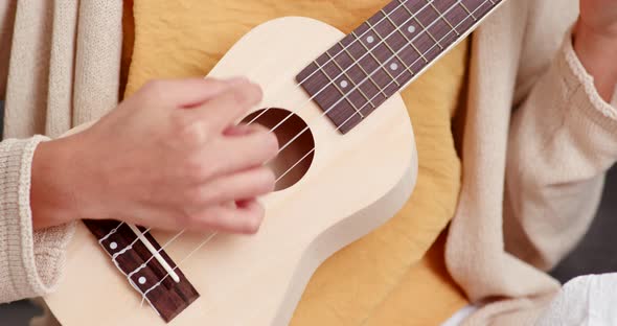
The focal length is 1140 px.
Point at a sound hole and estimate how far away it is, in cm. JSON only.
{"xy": [294, 147], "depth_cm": 71.9}
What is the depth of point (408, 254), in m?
0.756
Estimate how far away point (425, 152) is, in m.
0.768
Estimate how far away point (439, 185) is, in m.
0.769
